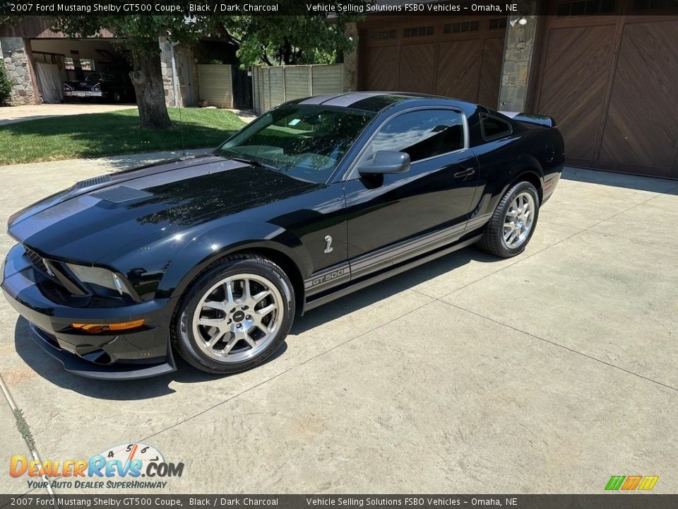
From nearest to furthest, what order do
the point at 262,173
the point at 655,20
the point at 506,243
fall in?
the point at 262,173, the point at 506,243, the point at 655,20

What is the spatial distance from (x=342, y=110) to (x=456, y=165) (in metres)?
1.03

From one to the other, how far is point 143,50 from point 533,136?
23.6 ft

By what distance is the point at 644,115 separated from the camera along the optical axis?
883cm

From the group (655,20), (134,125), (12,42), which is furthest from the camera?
(12,42)

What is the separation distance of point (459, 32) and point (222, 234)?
1050cm

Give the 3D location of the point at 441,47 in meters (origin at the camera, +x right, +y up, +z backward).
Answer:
(2.40, 4.82, -11.86)

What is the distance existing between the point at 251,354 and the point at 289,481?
0.93m

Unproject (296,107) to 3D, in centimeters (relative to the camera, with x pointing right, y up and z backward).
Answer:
(-36, 125, -432)

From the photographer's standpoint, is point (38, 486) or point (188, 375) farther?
point (188, 375)

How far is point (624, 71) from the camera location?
29.2 ft

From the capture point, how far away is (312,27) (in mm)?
9266

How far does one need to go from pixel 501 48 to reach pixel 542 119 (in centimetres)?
623

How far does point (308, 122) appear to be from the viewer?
4.00m

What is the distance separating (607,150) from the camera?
30.9 feet

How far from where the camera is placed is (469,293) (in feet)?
13.8

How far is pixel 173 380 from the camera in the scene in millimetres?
2979

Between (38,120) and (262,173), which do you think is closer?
(262,173)

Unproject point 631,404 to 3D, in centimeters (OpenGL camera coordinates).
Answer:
(163, -83, -282)

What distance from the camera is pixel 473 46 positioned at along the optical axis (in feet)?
37.0

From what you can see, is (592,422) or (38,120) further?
(38,120)

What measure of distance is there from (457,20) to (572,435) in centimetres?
1089

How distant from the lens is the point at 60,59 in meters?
25.2
